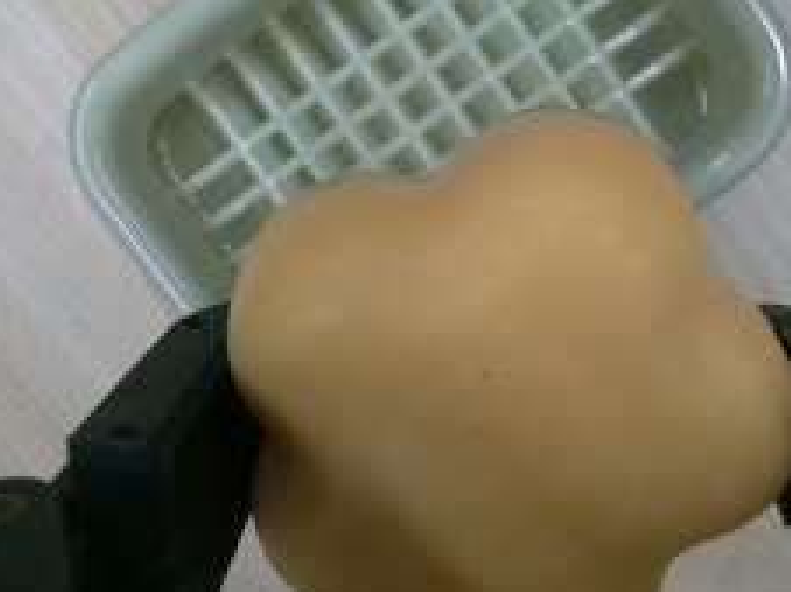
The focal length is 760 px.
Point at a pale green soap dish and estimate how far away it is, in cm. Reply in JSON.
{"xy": [432, 8], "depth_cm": 15.2}
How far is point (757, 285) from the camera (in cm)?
17.4
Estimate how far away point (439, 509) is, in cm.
7.8
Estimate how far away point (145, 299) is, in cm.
17.4
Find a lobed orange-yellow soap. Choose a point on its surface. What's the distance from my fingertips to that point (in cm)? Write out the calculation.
Where the fingertips would meet: pixel (499, 348), depth ≈ 11.2 cm
Lobed orange-yellow soap: pixel (516, 380), depth ≈ 7.2 cm
Ahead = object depth - fingertip depth = 7.2 - 11.2 = -4.0 cm
Right of the fingertips ≈ -0.2 cm
Down from the fingertips ≈ 0.1 cm
Total distance = √(ahead² + right² + down²) = √((-4.0)² + (-0.2)² + 0.1²) = 4.0 cm
